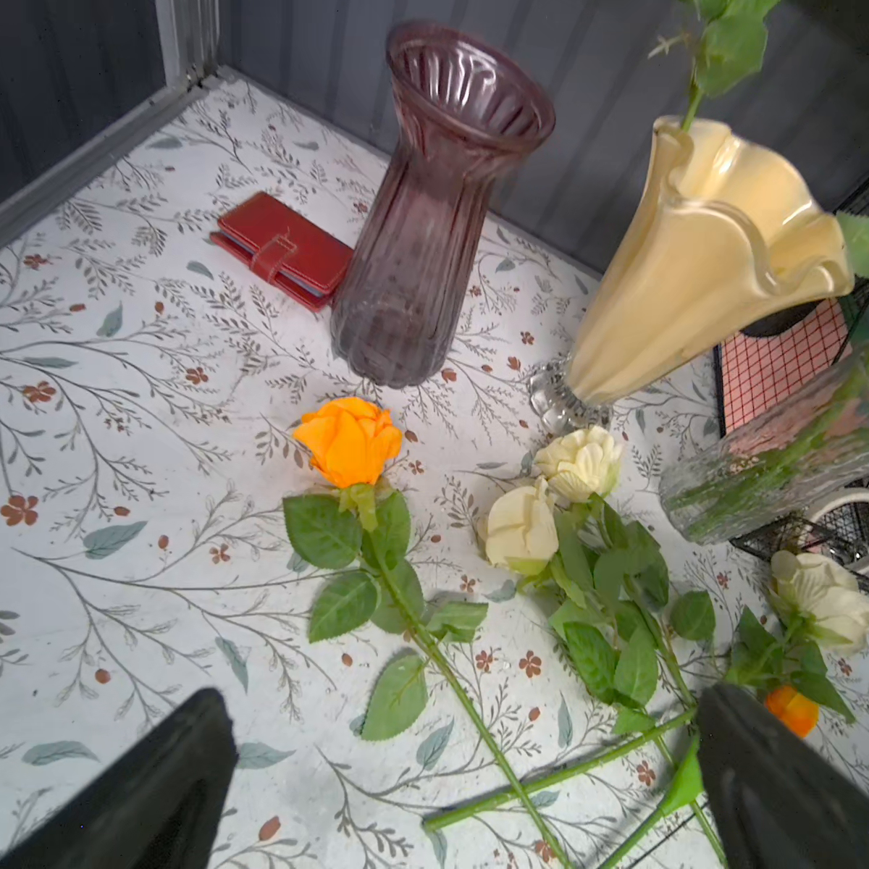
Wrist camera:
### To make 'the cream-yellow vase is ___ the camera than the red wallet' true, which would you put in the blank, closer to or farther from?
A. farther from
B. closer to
B.

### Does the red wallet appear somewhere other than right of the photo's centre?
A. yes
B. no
A.

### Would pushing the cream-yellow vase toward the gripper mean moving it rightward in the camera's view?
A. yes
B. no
B.

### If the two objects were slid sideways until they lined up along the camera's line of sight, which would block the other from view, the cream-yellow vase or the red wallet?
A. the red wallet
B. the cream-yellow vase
B.

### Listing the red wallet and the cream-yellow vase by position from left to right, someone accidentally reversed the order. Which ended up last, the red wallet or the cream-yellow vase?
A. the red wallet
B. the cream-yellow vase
A.

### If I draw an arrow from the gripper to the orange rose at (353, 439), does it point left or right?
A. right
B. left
B.

